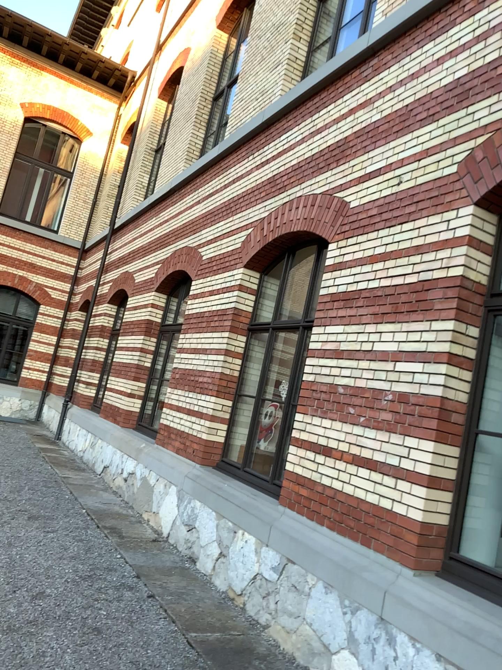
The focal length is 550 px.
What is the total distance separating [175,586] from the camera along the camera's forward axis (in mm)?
4688

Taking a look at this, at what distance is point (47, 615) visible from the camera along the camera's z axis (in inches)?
149

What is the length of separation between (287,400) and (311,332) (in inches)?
25.3

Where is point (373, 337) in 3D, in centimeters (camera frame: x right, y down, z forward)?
(93, 7, 418)

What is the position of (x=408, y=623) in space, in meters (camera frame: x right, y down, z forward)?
(0.89, 1.67, 3.13)

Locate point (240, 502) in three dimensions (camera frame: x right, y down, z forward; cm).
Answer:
(-9, 157, 499)

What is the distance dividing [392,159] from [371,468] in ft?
8.01

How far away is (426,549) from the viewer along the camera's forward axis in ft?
11.0

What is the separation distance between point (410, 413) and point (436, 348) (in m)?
0.47

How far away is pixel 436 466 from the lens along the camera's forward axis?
3410 mm

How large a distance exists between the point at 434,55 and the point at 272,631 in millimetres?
4564

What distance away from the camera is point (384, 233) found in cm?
436

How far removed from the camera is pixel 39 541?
500cm

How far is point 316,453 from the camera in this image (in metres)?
4.40

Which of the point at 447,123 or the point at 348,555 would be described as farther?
the point at 447,123

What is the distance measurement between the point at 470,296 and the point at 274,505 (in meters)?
2.39

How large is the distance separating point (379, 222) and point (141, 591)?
354 centimetres

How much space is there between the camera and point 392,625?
3230 millimetres

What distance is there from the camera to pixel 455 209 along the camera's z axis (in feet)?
12.3
